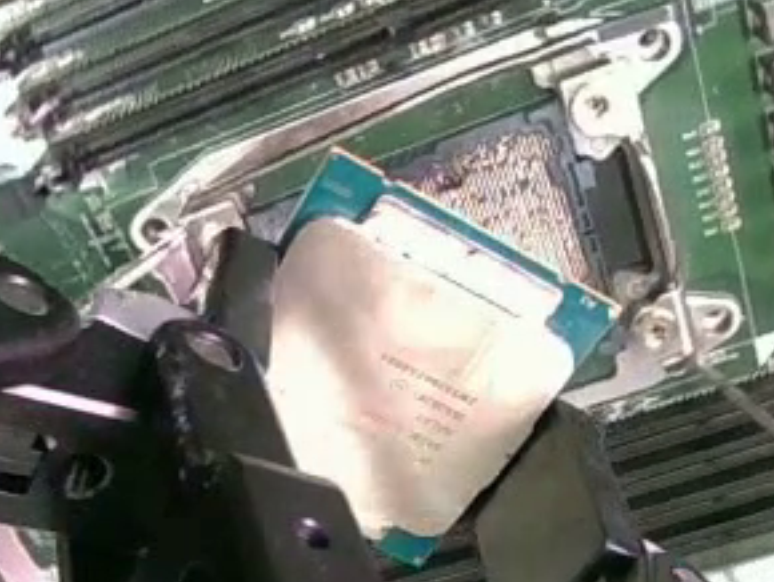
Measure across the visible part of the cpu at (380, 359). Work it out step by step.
Real span ≈ 4.2 cm
Edges: (274, 299), (522, 440)
Apparent span = √((522 − 274)² + (440 − 299)²) = 285 px
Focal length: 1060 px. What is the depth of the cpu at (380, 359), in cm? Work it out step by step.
Depth = focal length × real span / apparent span = 1060 × 4.2 / 285 = 15.6 cm
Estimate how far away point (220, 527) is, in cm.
8.9
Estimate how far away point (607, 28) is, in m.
0.18
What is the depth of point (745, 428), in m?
0.22
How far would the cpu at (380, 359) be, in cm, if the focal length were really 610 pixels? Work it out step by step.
Depth = focal length × real span / apparent span = 610 × 4.2 / 285 = 9.0 cm
